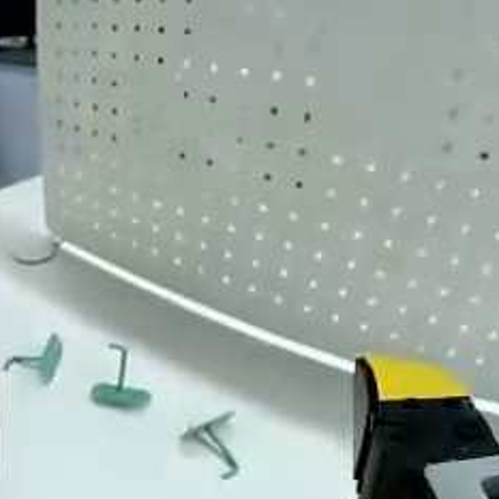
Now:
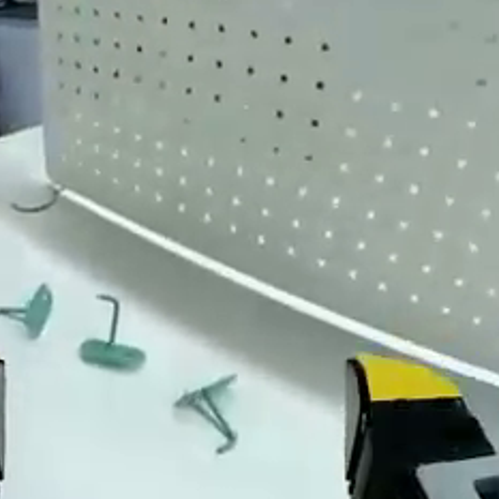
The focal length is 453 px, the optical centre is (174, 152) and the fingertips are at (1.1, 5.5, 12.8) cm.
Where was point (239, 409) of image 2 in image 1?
[240, 440]
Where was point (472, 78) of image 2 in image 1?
[442, 137]
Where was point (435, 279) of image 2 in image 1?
[412, 319]
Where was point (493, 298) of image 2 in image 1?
[465, 333]
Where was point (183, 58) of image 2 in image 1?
[176, 123]
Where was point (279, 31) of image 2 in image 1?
[266, 100]
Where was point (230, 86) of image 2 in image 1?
[221, 150]
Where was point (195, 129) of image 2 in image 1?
[189, 189]
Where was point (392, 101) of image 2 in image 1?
[370, 163]
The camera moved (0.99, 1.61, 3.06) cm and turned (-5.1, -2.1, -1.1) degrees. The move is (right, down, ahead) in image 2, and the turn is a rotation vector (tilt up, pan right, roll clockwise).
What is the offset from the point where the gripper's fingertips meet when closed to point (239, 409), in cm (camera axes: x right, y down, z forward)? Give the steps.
Same point in image 1: (240, 440)
Lens distortion: too large to triangulate
Depth by eye ≈ 25.0 cm
Right of the camera ≈ 4.1 cm
Down from the camera ≈ 16.1 cm
From the fingertips = (right, down, depth) − fingertips = (4.1, 16.1, 25.0) − (1.1, 5.5, 12.8) = (3.0, 10.6, 12.2) cm
Is that point where the fingertips would close? no
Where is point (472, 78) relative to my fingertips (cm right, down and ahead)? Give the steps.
Same point in image 1: (442, 137)
Lens distortion: too large to triangulate
Depth by eye ≈ 21.6 cm
Right of the camera ≈ 17.0 cm
Down from the camera ≈ -4.3 cm
From the fingertips = (right, down, depth) − fingertips = (17.0, -4.3, 21.6) − (1.1, 5.5, 12.8) = (15.9, -9.8, 8.8) cm
Is that point where the fingertips would close? no
